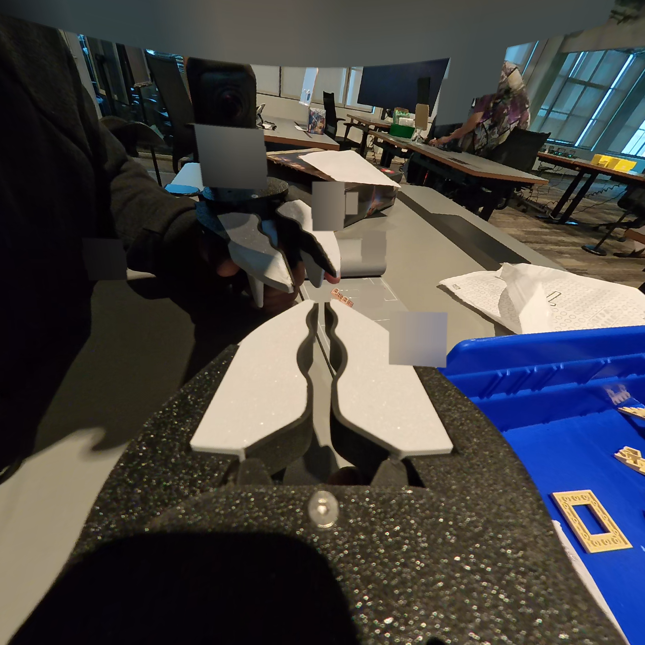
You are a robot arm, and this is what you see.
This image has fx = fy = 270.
(1) Quick check: how far is pixel (399, 143) from pixel (479, 187)? In millimetres, please.
Solution: approx. 1137 mm
(2) What's the z-distance of pixel (479, 187) from the camera? In millimetres, please.
Solution: approx. 2419 mm
(3) Tell me which of pixel (497, 134) and pixel (612, 454) is more distant from the lens.
Solution: pixel (497, 134)
(4) How much farther into the scene does pixel (596, 283) lie than pixel (34, 323)? In millimetres, please.
Solution: approx. 146 mm
(5) Between pixel (399, 143) and pixel (208, 230), which is at greater depth?
Solution: pixel (399, 143)
(6) From pixel (612, 454), how far is pixel (497, 134)? In millimetres, please.
Solution: approx. 3708 mm
(7) Taking depth into account, what's the distance between pixel (34, 323) and pixel (596, 283)? In millimetres, please.
Solution: approx. 603 mm
